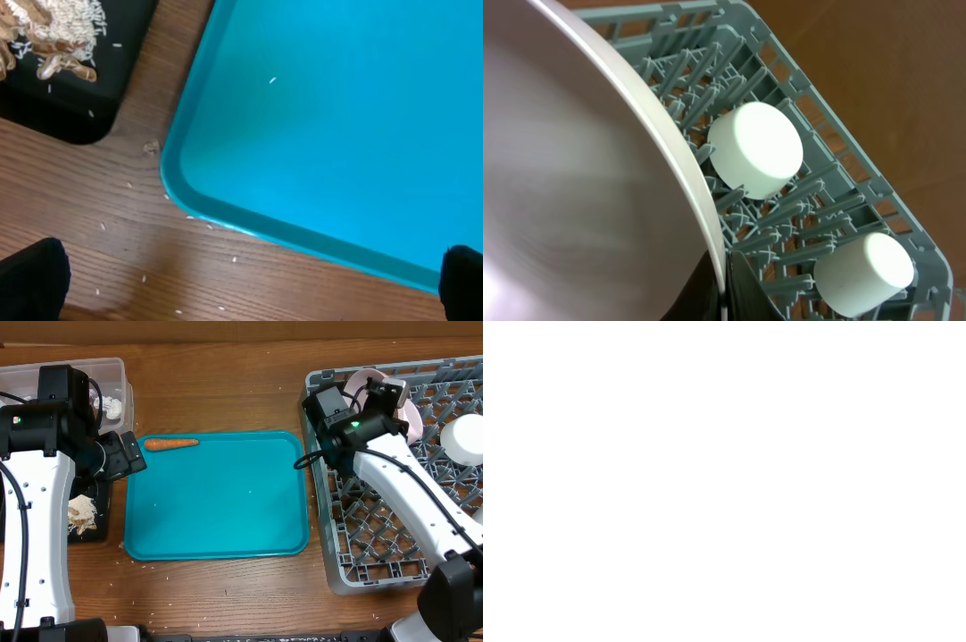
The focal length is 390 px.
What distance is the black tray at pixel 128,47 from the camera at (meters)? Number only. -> 0.298
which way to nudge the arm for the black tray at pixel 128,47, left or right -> left
